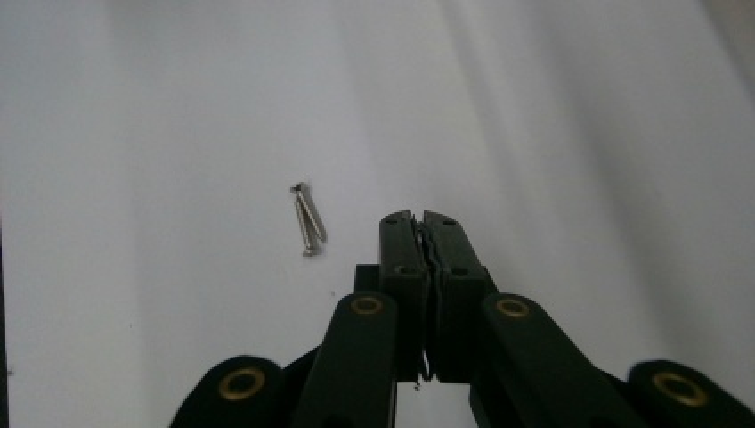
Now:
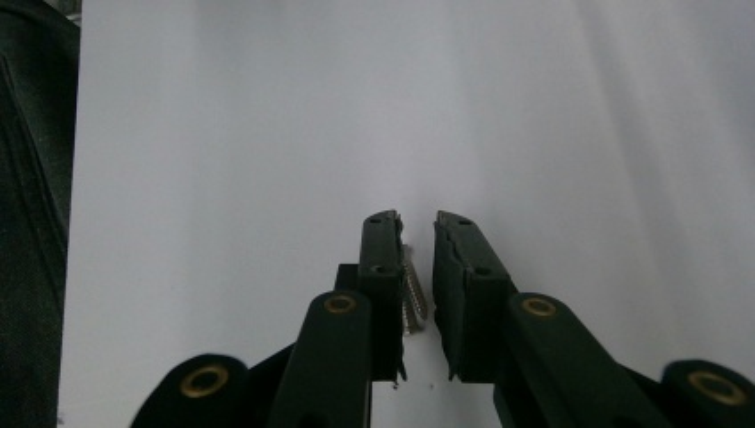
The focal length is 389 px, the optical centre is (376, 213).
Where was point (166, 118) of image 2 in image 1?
[86, 103]
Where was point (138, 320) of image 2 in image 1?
[75, 281]
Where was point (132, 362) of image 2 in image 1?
[73, 318]
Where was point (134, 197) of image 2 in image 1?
[61, 175]
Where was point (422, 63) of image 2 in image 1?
[313, 40]
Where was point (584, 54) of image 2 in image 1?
[441, 25]
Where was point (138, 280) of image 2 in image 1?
[72, 248]
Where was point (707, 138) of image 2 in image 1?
[532, 85]
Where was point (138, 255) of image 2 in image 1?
[70, 226]
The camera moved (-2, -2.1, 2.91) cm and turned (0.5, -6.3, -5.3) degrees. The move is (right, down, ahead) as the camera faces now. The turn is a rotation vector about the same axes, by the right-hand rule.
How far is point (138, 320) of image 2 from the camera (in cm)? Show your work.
Same point in image 1: (75, 281)
Lens distortion: small
Corrected for the turn = (75, 281) rotated by (-0.5, 6.3, 5.3) degrees = (133, 255)
Shift in y = 255 - 320 = -65 px
Pixels from centre = 255 - 213 = 42 px
Depth = (focal length · move down - pixels from centre · move ahead) / shift = (389 · (-2.1) - 42 · 2.91) / (-65) = (-816.9 - 122.22) / (-65) = -939.12 / (-65) = 14.4 cm
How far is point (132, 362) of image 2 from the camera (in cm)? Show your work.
Same point in image 1: (73, 318)
Lens distortion: small
Corrected for the turn = (73, 318) rotated by (-0.5, 6.3, 5.3) degrees = (128, 289)
Shift in y = 289 - 362 = -73 px
Pixels from centre = 289 - 213 = 76 px
Depth = (focal length · move down - pixels from centre · move ahead) / shift = (389 · (-2.1) - 76 · 2.91) / (-73) = (-816.9 - 221.16) / (-73) = -1038.06 / (-73) = 14.2 cm
